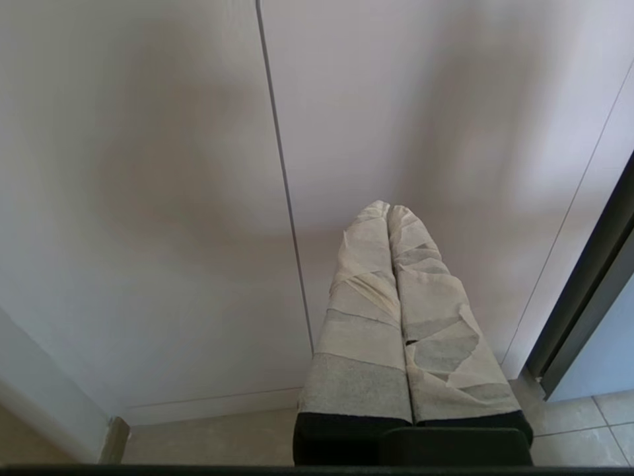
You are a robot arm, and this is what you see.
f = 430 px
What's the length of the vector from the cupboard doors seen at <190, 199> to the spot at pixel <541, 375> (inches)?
approx. 38.4 inches

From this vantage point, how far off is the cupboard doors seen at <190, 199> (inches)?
approx. 24.4 inches

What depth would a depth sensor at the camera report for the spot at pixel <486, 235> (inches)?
approx. 28.7 inches

